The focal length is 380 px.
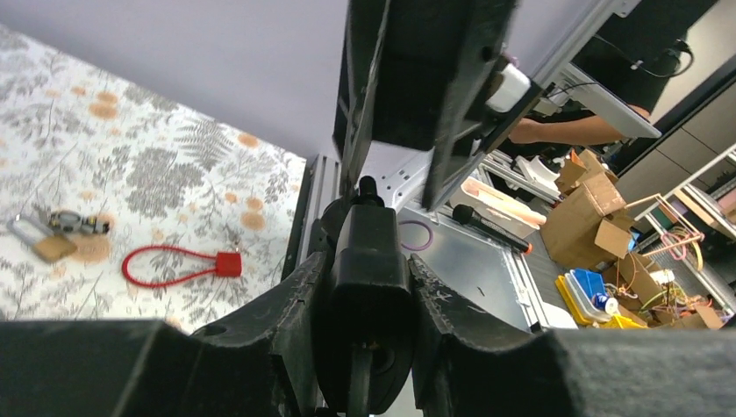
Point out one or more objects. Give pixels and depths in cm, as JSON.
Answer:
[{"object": "lock", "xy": [362, 323], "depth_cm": 10.3}]

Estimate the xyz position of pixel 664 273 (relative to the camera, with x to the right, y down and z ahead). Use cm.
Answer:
(243.8, 53.3, 304.6)

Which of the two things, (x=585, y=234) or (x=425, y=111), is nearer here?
(x=425, y=111)

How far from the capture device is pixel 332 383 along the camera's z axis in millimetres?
107

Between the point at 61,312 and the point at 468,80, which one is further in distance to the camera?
the point at 61,312

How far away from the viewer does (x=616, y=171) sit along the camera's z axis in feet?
14.35

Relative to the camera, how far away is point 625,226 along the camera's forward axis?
9.398 feet

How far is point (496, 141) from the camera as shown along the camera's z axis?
56.4 cm

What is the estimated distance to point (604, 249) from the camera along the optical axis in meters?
2.85

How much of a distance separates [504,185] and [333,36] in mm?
935

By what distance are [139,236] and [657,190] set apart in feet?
16.82

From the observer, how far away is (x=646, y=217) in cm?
375.2

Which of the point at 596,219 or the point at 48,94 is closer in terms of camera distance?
the point at 48,94

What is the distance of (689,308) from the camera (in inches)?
107.73

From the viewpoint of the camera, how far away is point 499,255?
930mm

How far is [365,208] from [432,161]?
0.133ft

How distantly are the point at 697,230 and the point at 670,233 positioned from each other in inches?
8.48

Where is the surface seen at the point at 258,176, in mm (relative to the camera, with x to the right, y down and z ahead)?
(-200, -58, 690)
